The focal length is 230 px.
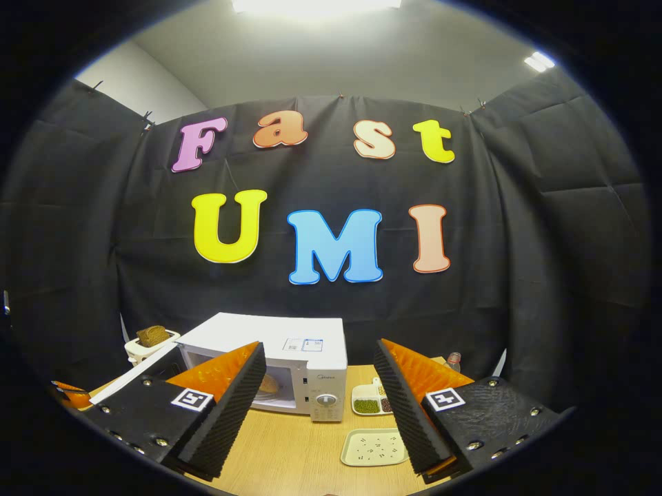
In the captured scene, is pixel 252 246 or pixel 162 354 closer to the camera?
pixel 162 354

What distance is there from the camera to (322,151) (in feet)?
2.560

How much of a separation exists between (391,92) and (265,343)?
95.89 inches

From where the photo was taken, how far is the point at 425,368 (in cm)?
9.9

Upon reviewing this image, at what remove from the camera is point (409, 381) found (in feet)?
0.289

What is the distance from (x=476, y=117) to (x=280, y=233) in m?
1.205

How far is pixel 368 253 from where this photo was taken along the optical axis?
759 millimetres

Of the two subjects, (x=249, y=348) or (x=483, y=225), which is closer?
(x=249, y=348)

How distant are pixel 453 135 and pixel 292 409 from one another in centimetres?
134.4

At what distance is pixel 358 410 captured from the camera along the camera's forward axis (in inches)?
16.56

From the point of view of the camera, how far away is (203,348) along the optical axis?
0.377 m

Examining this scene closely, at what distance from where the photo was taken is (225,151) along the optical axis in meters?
0.761

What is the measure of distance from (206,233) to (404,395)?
0.844 meters

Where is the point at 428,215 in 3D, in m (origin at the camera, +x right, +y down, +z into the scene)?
(0.374, -0.143, 0.778)

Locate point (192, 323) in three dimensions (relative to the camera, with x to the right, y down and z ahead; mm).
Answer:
(-560, 346, 714)

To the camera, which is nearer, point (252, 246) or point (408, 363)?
point (408, 363)

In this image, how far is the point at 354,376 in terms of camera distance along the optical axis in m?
0.600
